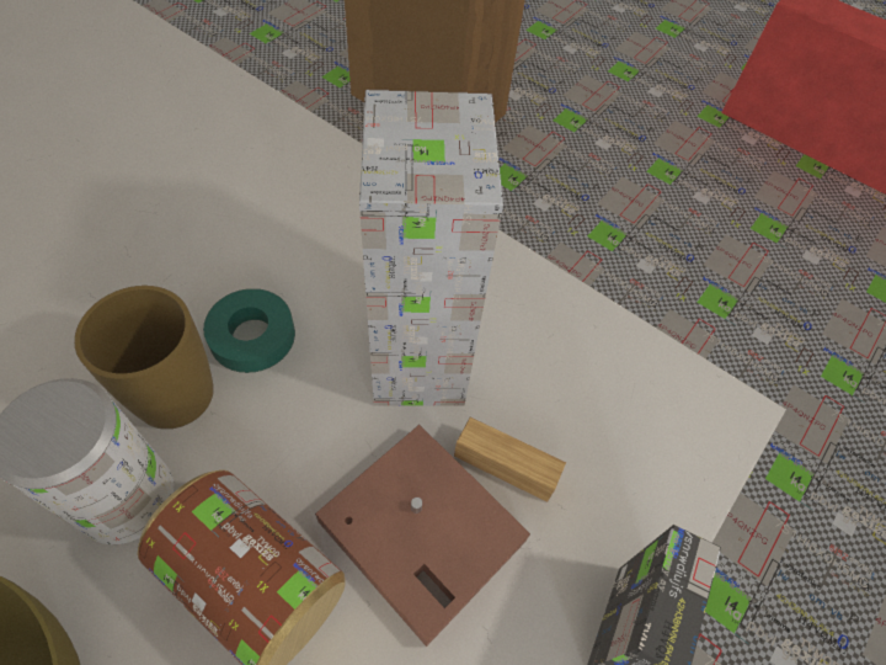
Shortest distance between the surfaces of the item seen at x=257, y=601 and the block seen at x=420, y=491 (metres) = 0.015
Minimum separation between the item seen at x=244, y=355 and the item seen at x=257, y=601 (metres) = 0.100
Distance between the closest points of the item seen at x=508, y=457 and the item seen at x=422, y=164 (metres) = 0.022
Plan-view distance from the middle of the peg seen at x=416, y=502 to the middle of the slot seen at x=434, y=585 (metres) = 0.052
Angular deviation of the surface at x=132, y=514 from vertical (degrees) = 0
